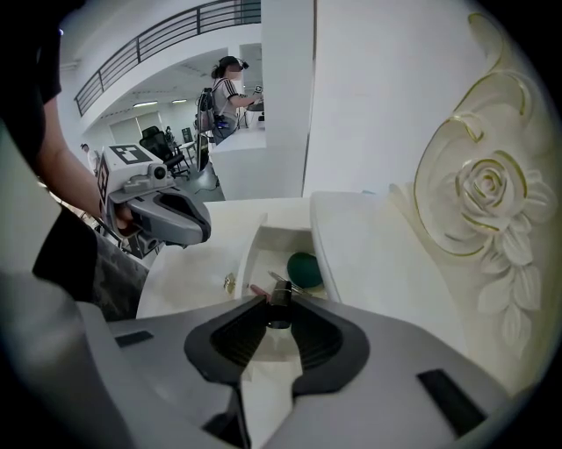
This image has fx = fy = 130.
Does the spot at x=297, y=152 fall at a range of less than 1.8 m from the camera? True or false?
True.
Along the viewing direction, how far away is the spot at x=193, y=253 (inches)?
About 9 in.
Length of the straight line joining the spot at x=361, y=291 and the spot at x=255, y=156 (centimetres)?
About 86 cm.
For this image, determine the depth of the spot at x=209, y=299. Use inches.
About 7 in.
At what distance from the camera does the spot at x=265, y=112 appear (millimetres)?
About 570 mm.
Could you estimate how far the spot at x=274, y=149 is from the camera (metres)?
About 0.73 m.
